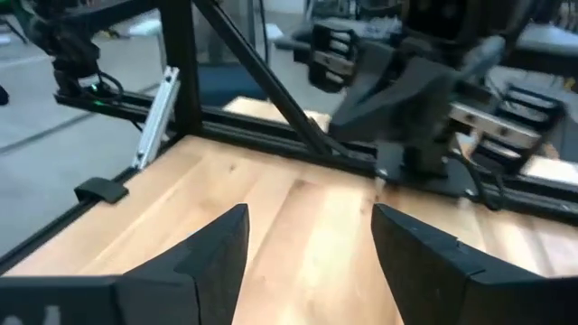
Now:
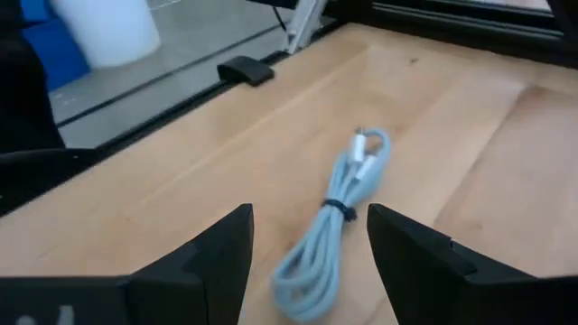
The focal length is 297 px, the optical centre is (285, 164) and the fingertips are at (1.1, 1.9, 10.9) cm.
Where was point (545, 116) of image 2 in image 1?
[302, 201]
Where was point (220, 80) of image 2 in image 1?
[79, 202]
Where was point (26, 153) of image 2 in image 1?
out of view
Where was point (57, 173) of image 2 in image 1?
out of view
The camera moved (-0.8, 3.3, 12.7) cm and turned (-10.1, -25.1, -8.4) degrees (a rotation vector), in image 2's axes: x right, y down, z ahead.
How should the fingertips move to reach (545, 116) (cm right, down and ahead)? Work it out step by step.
Same point in image 1: (302, 201)
Lens distortion: small
Without the rotation = (302, 201) rotated by (10.1, 25.1, 8.4) degrees = (442, 162)
Disparity in x = 442 − 545 = -103 px
Pixels from centre = 442 − 285 = 157 px
Depth = (focal length × move right − pixels from centre × move ahead) ÷ disparity = (297 × (-0.8) − 157 × 12.7) ÷ (-103) = (-237.6 − 1993.9) ÷ (-103) = -2231.5 ÷ (-103) = 21.7 cm
Right of the camera ≈ 19.3 cm
Down from the camera ≈ -3.6 cm
From the fingertips = (right, down, depth) − fingertips = (19.3, -3.6, 21.7) − (1.1, 1.9, 10.9) = (18.2, -5.5, 10.8) cm
Is that point where the fingertips would close? no
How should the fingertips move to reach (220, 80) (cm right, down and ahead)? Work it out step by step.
Same point in image 1: (79, 202)
Lens distortion: small
Without the rotation = (79, 202) rotated by (10.1, 25.1, 8.4) degrees = (235, 130)
Disparity in y = 130 − 80 = 50 px
Pixels from centre = 130 − 164 = -34 px
Depth = (focal length × move down − pixels from centre × move ahead) ÷ disparity = (297 × 3.3 − (-34) × 12.7) ÷ 50 = (980.1 − (-431.8)) ÷ 50 = 1411.9 ÷ 50 = 28.2 cm
Right of the camera = (x − centre x) × depth ÷ focal length = (220 − 285) × 28.2 ÷ 297 = -6.2 cm
Down from the camera = (y − centre y) × depth ÷ focal length = (80 − 164) × 28.2 ÷ 297 = -8.0 cm
From the fingertips = (right, down, depth) − fingertips = (-6.2, -8.0, 28.2) − (1.1, 1.9, 10.9) = (-7.3, -9.9, 17.3) cm
Is that point where the fingertips would close? no
